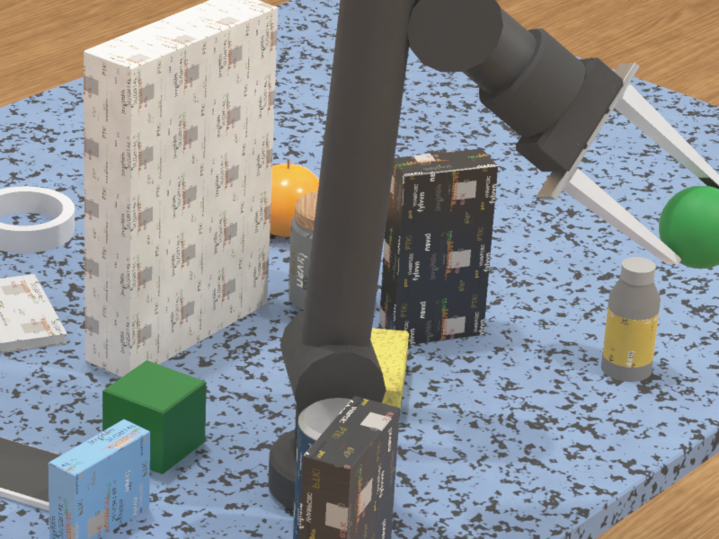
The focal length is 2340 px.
**What is the direct line distance between the bottle at column 632, row 322 and the point at column 134, row 296? Reply in plain English.**
Just about 44 centimeters.

**What's the distance to the block at column 159, row 410 from the camera position? Reply in plain English.**
It's roughly 190 centimeters from the lens.

**Compute the depth of the bottle at column 632, row 322 in camera coordinates. Reply in plain English.**
It's 207 centimeters away.

**Depth of the box at column 177, row 181 from the viewer? Reply in plain English.**
The depth is 202 centimeters.

**what depth is the point at column 241, row 88 at
Reply in plain English.**
205 centimeters or so.

**Could you estimate how far the point at column 75, row 220 is from the camera? Reply in plain English.**
It's 233 centimeters away.

